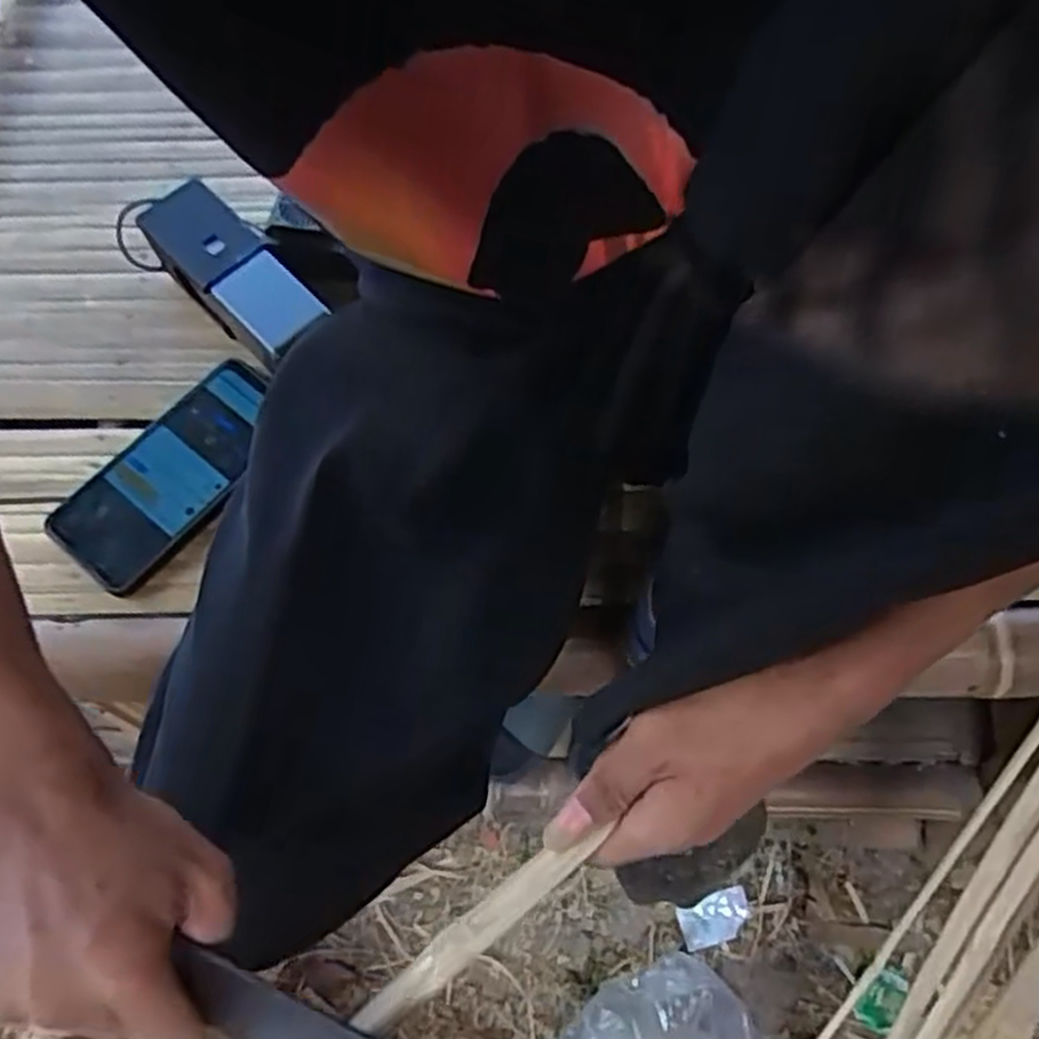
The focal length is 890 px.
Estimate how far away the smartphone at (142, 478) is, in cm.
60.3
